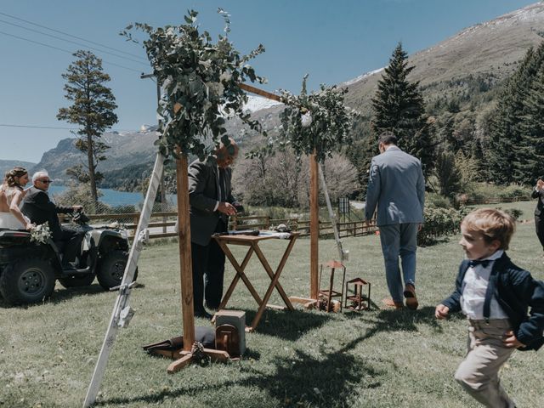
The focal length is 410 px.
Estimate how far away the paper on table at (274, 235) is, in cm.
448.4
